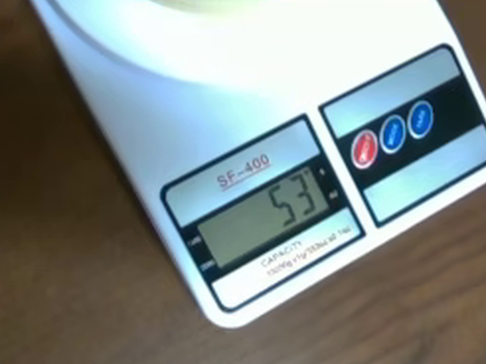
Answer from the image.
Input: Width across the display @ (x=287, y=202), please. Roughly is fine. Spell it out.
Output: two centimetres
Input: Roughly how far is the display @ (x=287, y=202) from the scale @ (x=295, y=121) in the actual scene? Roughly is fine. Spell it out.
Output: three centimetres
Input: Longest visible extent of the display @ (x=287, y=202)? Roughly is fine. Spell it out.
Output: five centimetres
